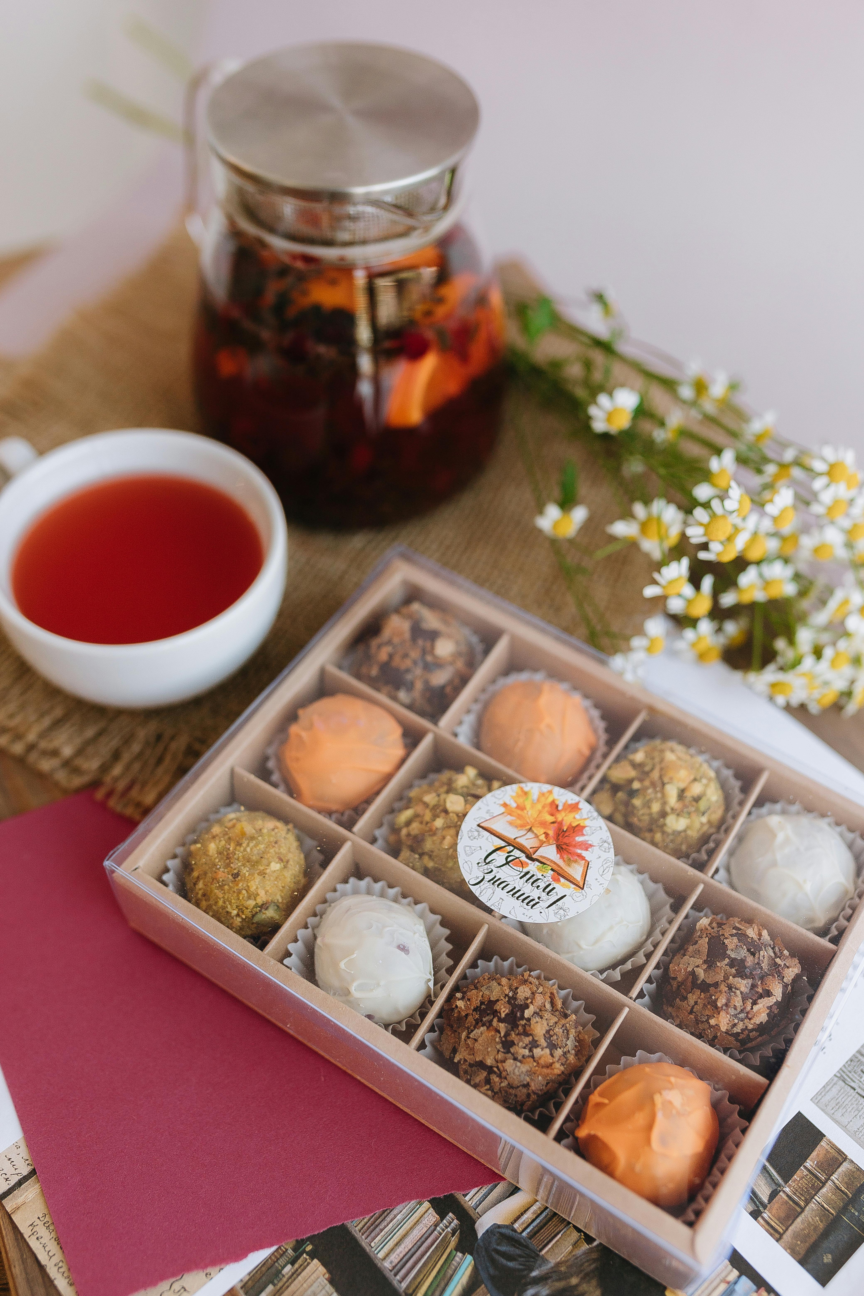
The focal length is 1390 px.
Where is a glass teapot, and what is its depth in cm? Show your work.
Location: (343, 280)
Endpoints: (316, 47), (374, 521)
Size in pixels = sqrt((374 - 316)**2 + (521 - 47)**2) = 478 px
Physical size ~ 14.7 cm
Distance = focal length * physical size / size in pixels = 1390 * 14.7 / 478 = 42.7 cm
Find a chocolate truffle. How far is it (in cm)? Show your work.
Location: (513, 1038)
Endpoints: (448, 1001), (571, 1073)
Size in pixels = sqrt((571 - 448)**2 + (1073 - 1001)**2) = 143 px
Physical size ~ 3.5 cm
Distance = focal length * physical size / size in pixels = 1390 * 3.5 / 143 = 34.0 cm
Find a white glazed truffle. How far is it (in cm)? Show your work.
Location: (373, 957)
Endpoints: (336, 901), (411, 1014)
Size in pixels = sqrt((411 - 336)**2 + (1014 - 901)**2) = 136 px
Physical size ~ 3.4 cm
Distance = focal length * physical size / size in pixels = 1390 * 3.4 / 136 = 34.8 cm
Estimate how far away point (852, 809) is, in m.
0.38
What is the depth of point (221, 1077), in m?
0.38
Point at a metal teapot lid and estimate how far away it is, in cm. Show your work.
Location: (341, 140)
Endpoints: (209, 140), (470, 140)
Size in pixels = 470 - 209 = 261 px
Physical size ~ 7.6 cm
Distance = focal length * physical size / size in pixels = 1390 * 7.6 / 261 = 40.5 cm
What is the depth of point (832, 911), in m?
0.37
